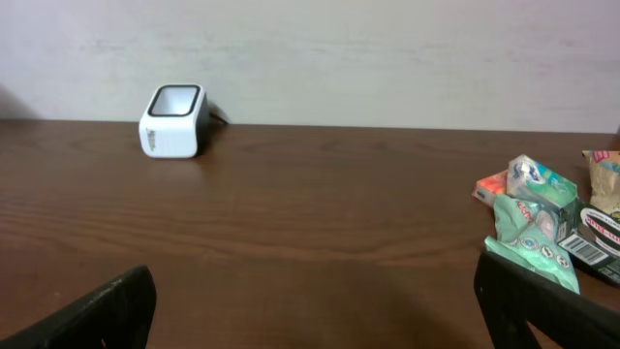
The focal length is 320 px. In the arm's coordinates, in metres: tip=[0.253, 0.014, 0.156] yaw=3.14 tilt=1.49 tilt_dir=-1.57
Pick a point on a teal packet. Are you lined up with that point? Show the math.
Teal packet: at (526, 222)
Where the gripper would land if it went straight down: below the picture
Gap right in the picture ≈ 0.223 m
Gap up in the picture ≈ 0.188 m
Picture right, in the arm's axes = (cos(yaw), sin(yaw)) = (cos(3.14), sin(3.14)) = (-1.000, 0.002)
Picture up, in the arm's axes = (-sin(yaw), cos(yaw)) = (-0.002, -1.000)
Move = gap right · picture right + gap up · picture up = 0.223 · (-1.000, 0.002) + 0.188 · (-0.002, -1.000) = (-0.223, -0.188) m
Target = tip + move = (0.253, 0.014) + (-0.223, -0.188) = (0.030, -0.174) m
Distance to move = √((-0.223)² + (-0.188)²) = 0.292 m
Lined up (within 0.02 m)? 0.292 ≥ 0.02, so no
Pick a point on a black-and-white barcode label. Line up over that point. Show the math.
Black-and-white barcode label: at (575, 245)
Where the gripper would land if it went straight down: below the picture
Gap right in the picture ≈ 0.243 m
Gap up in the picture ≈ 0.149 m
Picture right, in the arm's axes = (cos(yaw), sin(yaw)) = (cos(3.14), sin(3.14)) = (-1.000, 0.002)
Picture up, in the arm's axes = (-sin(yaw), cos(yaw)) = (-0.002, -1.000)
Move = gap right · picture right + gap up · picture up = 0.243 · (-1.000, 0.002) + 0.149 · (-0.002, -1.000) = (-0.243, -0.149) m
Target = tip + move = (0.253, 0.014) + (-0.243, -0.149) = (0.010, -0.135) m
Distance to move = √((-0.243)² + (-0.149)²) = 0.285 m
Lined up to begin with (within 0.02 m)? 0.285 ≥ 0.02, so no
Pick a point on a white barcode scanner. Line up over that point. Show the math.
White barcode scanner: at (175, 117)
Where the gripper would land if it went straight down: below the picture
Gap right in the picture ≈ -0.201 m
Gap up in the picture ≈ 0.388 m
Picture right, in the arm's axes = (cos(yaw), sin(yaw)) = (cos(3.14), sin(3.14)) = (-1.000, 0.002)
Picture up, in the arm's axes = (-sin(yaw), cos(yaw)) = (-0.002, -1.000)
Move = gap right · picture right + gap up · picture up = -0.201 · (-1.000, 0.002) + 0.388 · (-0.002, -1.000) = (0.200, -0.388) m
Target = tip + move = (0.253, 0.014) + (0.200, -0.388) = (0.453, -0.374) m
Distance to move = √(0.200² + (-0.388)²) = 0.437 m
Lined up to begin with (within 0.02 m)? 0.437 ≥ 0.02, so no
